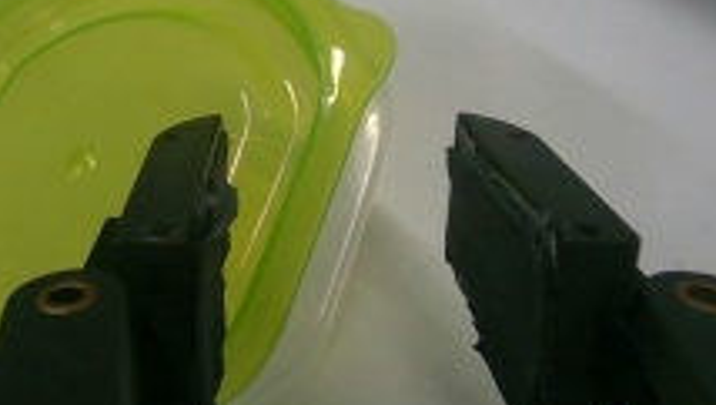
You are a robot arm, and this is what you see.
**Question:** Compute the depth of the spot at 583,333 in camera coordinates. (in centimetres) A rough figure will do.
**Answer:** It's roughly 8 cm from the lens.

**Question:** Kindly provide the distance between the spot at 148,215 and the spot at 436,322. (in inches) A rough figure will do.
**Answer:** That's roughly 4 in.

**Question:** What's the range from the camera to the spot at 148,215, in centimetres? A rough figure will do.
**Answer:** Its depth is about 8 cm.

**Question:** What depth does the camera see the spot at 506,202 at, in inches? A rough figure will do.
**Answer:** I'd say 3 in.

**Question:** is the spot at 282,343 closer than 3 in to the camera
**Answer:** No

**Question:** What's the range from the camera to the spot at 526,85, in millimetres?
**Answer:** Roughly 178 mm from the viewpoint.

